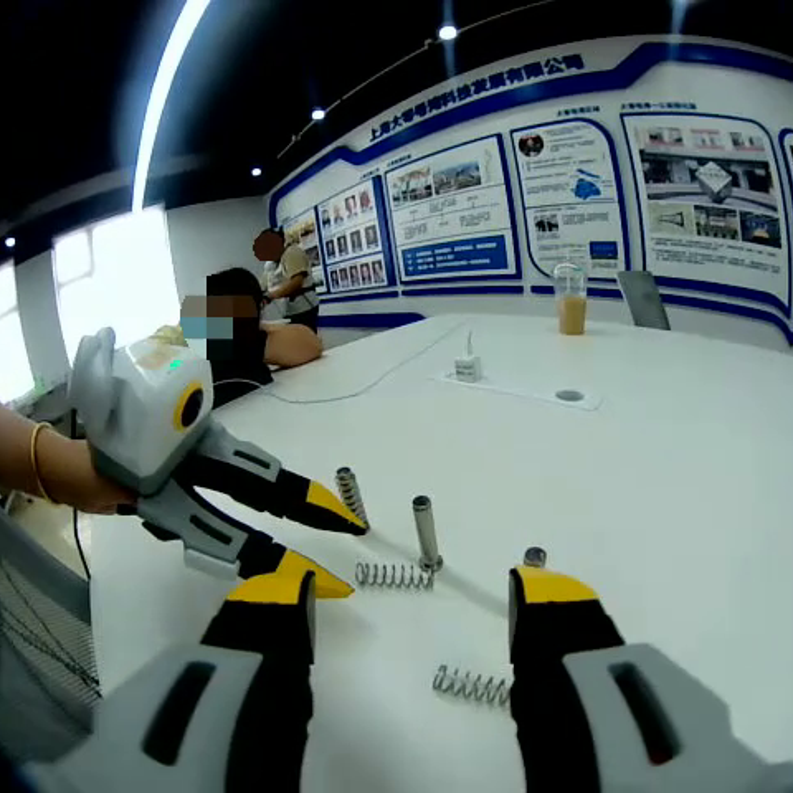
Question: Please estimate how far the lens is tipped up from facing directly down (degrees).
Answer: 69°

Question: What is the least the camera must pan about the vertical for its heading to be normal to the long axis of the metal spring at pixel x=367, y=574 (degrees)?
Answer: 10°

